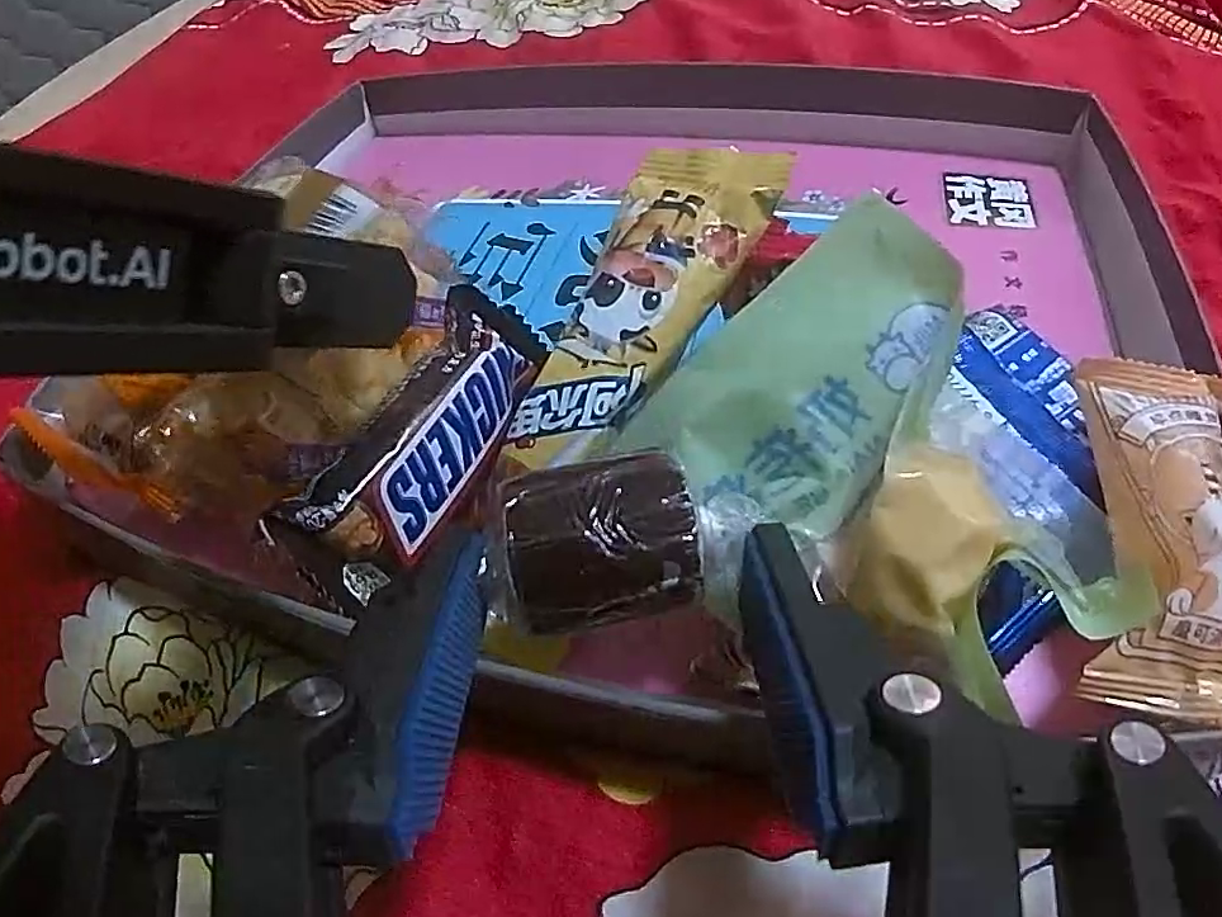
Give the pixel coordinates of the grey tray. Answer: 1130,170
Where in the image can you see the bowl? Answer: Not in view
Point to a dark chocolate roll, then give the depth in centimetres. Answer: 604,538, 10.8 cm
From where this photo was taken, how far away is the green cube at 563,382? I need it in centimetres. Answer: Not in the image
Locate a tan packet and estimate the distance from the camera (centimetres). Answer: 1180,538, 9.8 cm
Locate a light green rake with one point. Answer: Not in this picture
